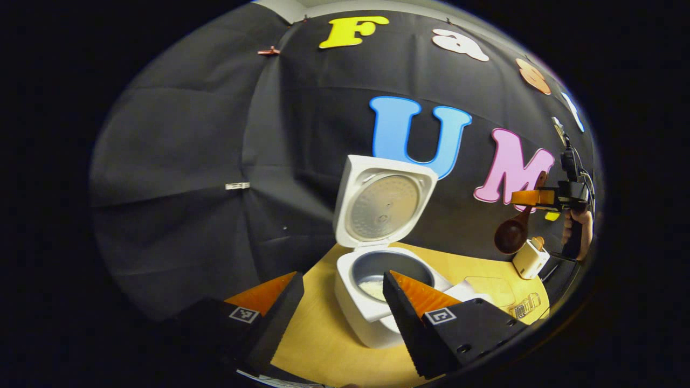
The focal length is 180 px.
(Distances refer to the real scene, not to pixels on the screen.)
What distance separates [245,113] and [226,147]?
0.553 feet

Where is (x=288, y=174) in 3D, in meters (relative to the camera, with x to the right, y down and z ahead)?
(-0.239, -0.113, 0.680)

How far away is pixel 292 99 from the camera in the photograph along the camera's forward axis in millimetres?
551

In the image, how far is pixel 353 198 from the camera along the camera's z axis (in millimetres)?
333

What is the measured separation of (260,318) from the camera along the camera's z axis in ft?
0.211

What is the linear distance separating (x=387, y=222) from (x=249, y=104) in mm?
693

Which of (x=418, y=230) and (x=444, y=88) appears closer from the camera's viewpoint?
(x=444, y=88)

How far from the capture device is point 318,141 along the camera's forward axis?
60.3 centimetres

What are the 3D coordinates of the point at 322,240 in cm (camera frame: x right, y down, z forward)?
(-11.7, 23.0, 82.3)

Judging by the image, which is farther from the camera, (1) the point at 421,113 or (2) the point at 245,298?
(1) the point at 421,113

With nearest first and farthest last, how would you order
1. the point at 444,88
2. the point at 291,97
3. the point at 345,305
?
the point at 345,305, the point at 444,88, the point at 291,97

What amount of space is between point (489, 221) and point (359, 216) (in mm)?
554

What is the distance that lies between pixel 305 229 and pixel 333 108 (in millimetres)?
603

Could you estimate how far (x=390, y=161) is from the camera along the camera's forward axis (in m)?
0.322

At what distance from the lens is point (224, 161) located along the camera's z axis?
49.5 cm

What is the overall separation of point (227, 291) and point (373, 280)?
62.4cm

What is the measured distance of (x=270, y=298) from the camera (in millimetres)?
92

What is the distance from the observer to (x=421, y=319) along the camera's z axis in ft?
0.219

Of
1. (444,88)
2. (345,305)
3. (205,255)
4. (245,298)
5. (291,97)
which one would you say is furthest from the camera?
(291,97)

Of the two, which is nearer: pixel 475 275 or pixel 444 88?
pixel 444 88

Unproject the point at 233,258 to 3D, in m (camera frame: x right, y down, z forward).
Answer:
(-0.456, 0.275, 0.557)

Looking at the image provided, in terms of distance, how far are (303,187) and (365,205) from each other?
42.3 cm

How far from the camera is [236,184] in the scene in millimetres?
547
